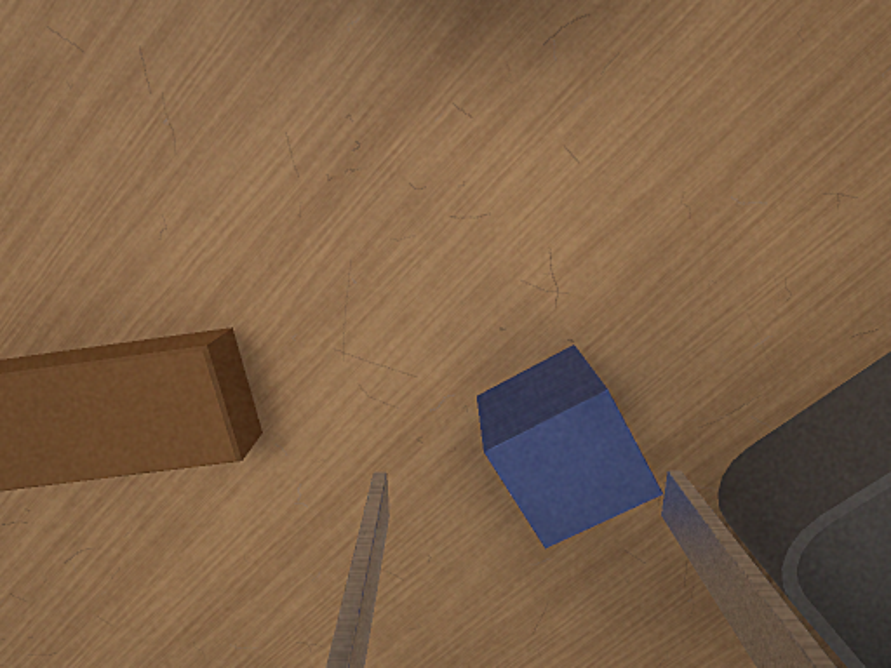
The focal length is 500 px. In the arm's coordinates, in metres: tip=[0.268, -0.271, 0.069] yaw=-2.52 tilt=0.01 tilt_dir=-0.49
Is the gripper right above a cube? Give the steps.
Cube: at (562, 447)
Where the gripper would land: (515, 451)
Offset right in the image ≈ 0.013 m
Offset up in the image ≈ 0.001 m
Image right, in the arm's axes = (cos(yaw), sin(yaw)) = (cos(-2.52), sin(-2.52)) = (-0.813, -0.582)
Image up, in the arm's axes = (-sin(yaw), cos(yaw)) = (0.582, -0.813)
Move = offset right · image right + offset up · image up = 0.013 · (-0.813, -0.582) + 0.001 · (0.582, -0.813) = (-0.010, -0.008) m
New position = tip + move = (0.268, -0.271) + (-0.010, -0.008) = (0.258, -0.279) m
Length of the move = √((-0.010)² + (-0.008)²) = 0.013 m
Lined up (within 0.02 m)? 0.013 < 0.02, so yes
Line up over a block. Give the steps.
Block: at (124, 409)
Where the gripper would land: (515, 451)
Offset right in the image ≈ -0.116 m
Offset up in the image ≈ 0.005 m
Image right, in the arm's axes = (cos(yaw), sin(yaw)) = (cos(-2.52), sin(-2.52)) = (-0.813, -0.582)
Image up, in the arm's axes = (-sin(yaw), cos(yaw)) = (0.582, -0.813)
Move = offset right · image right + offset up · image up = -0.116 · (-0.813, -0.582) + 0.005 · (0.582, -0.813) = (0.097, 0.063) m
New position = tip + move = (0.268, -0.271) + (0.097, 0.063) = (0.365, -0.208) m
Length of the move = √(0.097² + 0.063²) = 0.116 m
Lined up before the move (within 0.02 m)? 0.116 ≥ 0.02, so no
